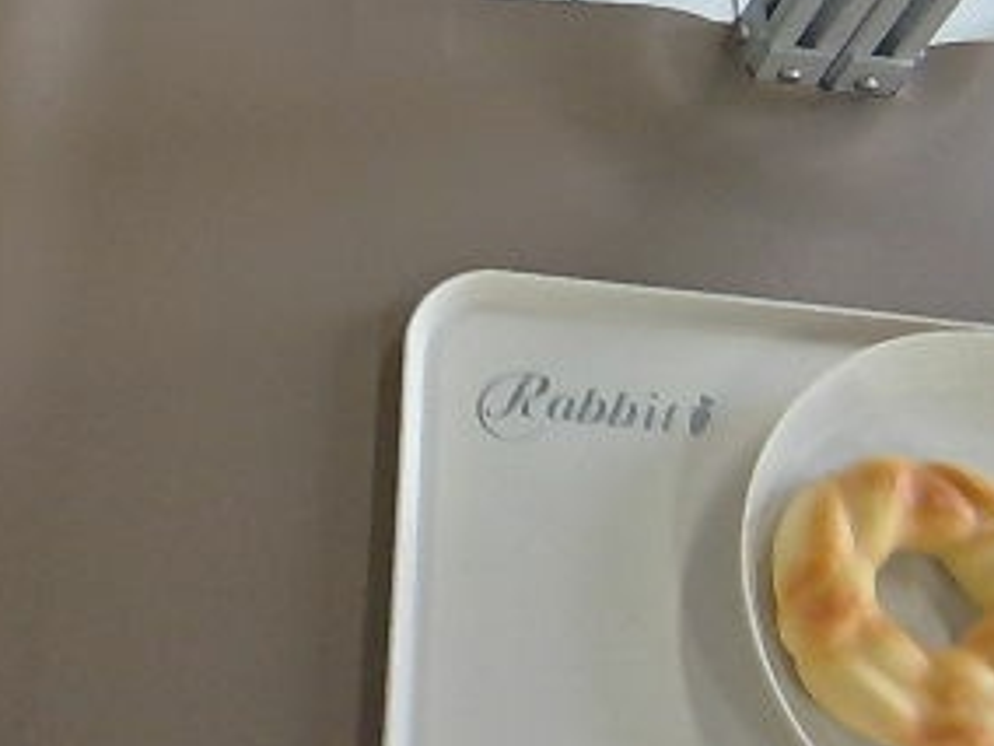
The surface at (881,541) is 2.7 cm above the tabletop.
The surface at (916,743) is 2.4 cm above the tabletop.
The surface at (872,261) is 0.0 cm above the tabletop.
